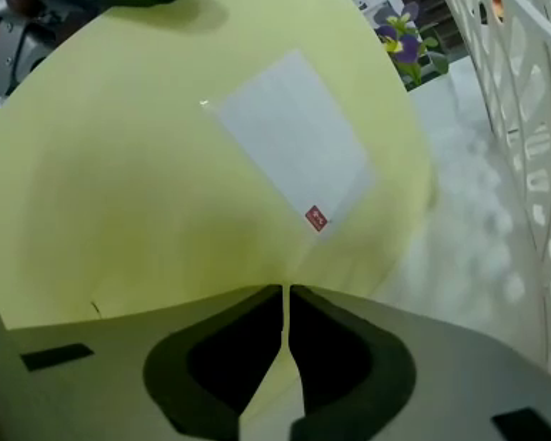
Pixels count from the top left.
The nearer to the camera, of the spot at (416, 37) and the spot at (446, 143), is the spot at (416, 37).
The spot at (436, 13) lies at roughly 128.2 centimeters from the camera.
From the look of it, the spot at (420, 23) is 120.8 centimeters from the camera.
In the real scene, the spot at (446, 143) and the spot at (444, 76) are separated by 7.5 centimeters, point to point.
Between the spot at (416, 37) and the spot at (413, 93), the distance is 6.1 centimeters.
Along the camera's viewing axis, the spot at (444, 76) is 16.0 centimeters out.
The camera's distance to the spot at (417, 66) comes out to 16.5 centimeters.
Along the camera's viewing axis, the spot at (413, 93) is 18.8 centimeters out.
